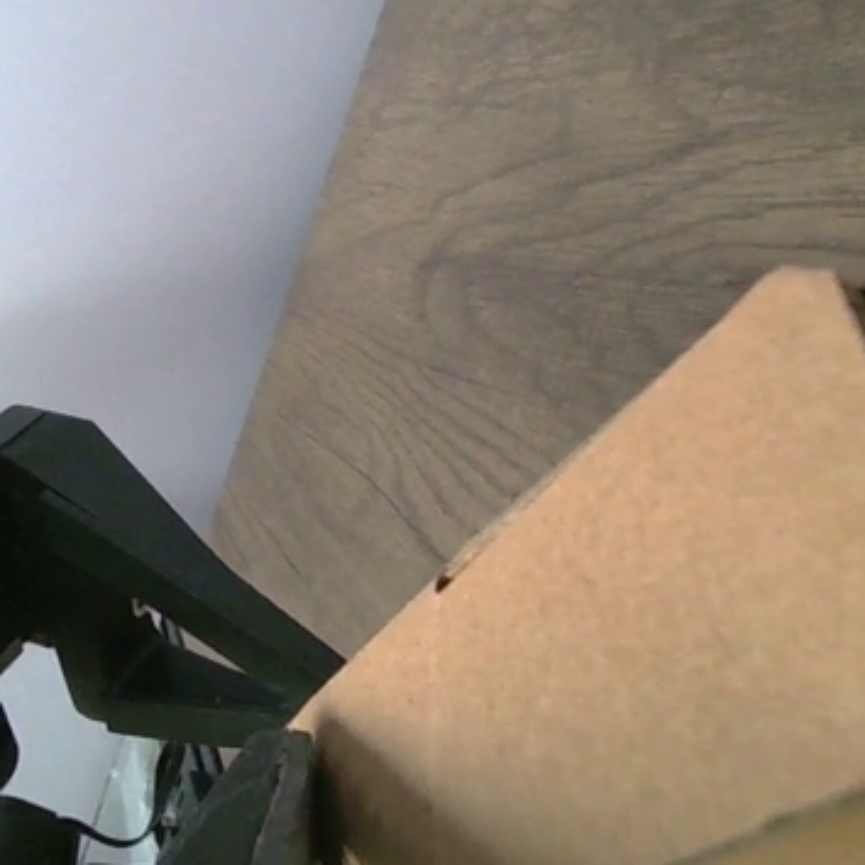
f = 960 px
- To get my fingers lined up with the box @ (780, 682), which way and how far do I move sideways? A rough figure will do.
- 2 centimetres to the right
